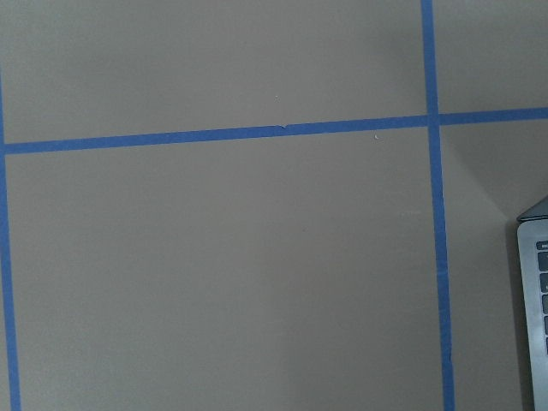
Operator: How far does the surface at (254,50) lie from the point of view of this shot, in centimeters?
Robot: 36.2
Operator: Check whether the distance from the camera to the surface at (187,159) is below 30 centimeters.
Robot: no
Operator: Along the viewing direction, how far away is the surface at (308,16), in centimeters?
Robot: 36.0
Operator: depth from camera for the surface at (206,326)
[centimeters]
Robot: 36.9
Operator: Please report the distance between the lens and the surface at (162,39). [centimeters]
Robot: 36.5
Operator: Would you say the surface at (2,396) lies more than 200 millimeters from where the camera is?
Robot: yes
